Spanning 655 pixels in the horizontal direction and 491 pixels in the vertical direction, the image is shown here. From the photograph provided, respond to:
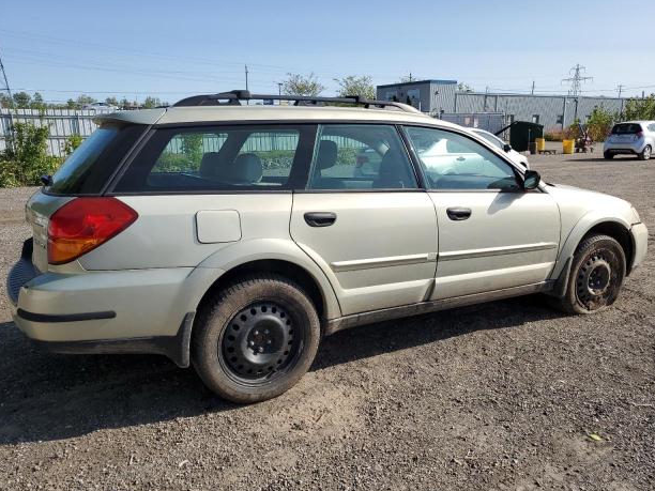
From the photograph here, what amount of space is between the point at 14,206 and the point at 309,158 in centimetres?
968

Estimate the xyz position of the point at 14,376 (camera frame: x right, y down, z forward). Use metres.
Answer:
(-2.05, 0.86, 3.65)

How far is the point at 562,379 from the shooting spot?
367 cm

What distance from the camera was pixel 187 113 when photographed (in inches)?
129

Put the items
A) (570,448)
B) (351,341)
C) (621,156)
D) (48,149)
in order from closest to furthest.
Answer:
(570,448) < (351,341) < (48,149) < (621,156)

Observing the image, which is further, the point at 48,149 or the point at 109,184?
the point at 48,149

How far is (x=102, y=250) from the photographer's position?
2.86 meters

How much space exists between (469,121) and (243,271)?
113 ft

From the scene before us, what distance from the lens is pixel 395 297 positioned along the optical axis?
12.4ft

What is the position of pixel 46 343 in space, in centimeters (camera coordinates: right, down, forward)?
(-149, 52, 296)

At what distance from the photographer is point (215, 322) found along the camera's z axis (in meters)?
3.14

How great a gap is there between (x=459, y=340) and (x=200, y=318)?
2122mm

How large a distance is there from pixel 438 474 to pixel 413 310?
4.50ft

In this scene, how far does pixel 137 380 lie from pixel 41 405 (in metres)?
0.57

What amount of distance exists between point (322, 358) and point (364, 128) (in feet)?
5.41

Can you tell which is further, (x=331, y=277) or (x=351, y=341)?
(x=351, y=341)

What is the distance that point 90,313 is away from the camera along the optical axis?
113 inches

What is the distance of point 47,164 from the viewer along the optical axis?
15528 millimetres

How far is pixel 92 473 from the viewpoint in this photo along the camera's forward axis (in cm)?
269

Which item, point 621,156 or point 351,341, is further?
point 621,156

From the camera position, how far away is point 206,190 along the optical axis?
125 inches

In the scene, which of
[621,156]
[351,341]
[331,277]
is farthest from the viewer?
[621,156]

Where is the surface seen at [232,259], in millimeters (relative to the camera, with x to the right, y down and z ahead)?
(-525, 77, 3091)
